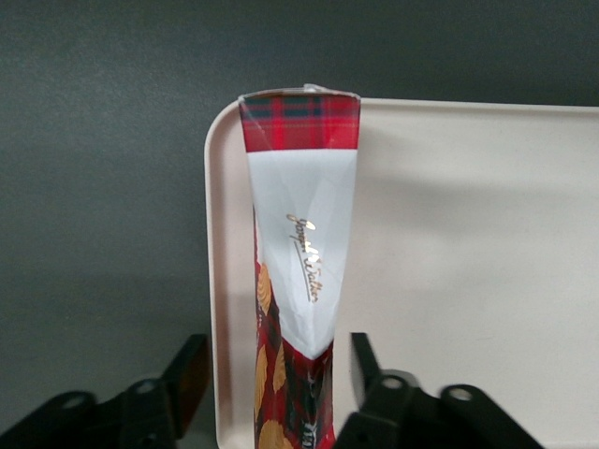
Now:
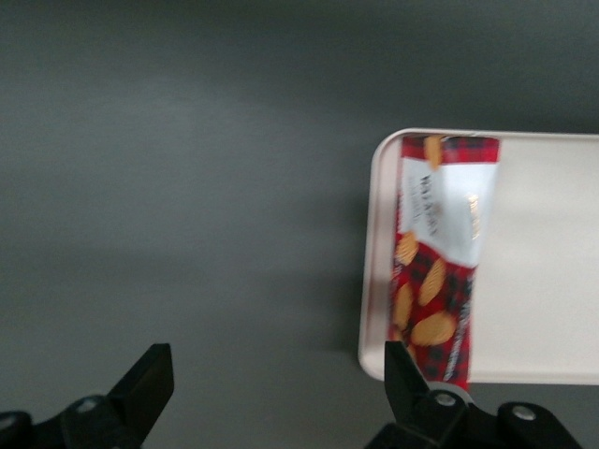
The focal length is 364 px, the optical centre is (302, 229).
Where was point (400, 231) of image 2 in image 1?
[258, 260]
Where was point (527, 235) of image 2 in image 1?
[459, 260]
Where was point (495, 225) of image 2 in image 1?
[411, 247]
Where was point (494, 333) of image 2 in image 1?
hidden
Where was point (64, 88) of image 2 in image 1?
out of view
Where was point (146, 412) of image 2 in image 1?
on the gripper
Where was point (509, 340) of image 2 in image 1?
hidden
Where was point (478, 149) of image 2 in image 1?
[315, 119]
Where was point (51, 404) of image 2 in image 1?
out of view
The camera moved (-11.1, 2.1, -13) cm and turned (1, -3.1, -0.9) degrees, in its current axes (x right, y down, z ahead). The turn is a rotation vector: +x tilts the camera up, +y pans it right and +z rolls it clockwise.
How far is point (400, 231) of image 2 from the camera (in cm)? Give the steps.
Same point in image 1: (258, 260)
Lens distortion: small
Corrected for the turn = (258, 260) rotated by (-1, 3.1, 0.9) degrees = (277, 266)
Disparity in x = 277 - 400 = -123 px
Pixels from centre = 277 - 302 = -25 px
Depth = (focal length * move right - pixels from centre * move ahead) / disparity = (364 * (-11.1) - (-25) * (-13)) / (-123) = (-4040.4 - 325) / (-123) = -4365.4 / (-123) = 35.5 cm
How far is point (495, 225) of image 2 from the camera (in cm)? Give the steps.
Same point in image 1: (411, 247)
Lens distortion: small
Corrected for the turn = (411, 247) rotated by (-1, 3.1, 0.9) degrees = (433, 256)
Disparity in x = 433 - 495 = -62 px
Pixels from centre = 433 - 302 = 131 px
Depth = (focal length * move right - pixels from centre * move ahead) / disparity = (364 * (-11.1) - 131 * (-13)) / (-62) = (-4040.4 - (-1703)) / (-62) = -2337.4 / (-62) = 37.7 cm
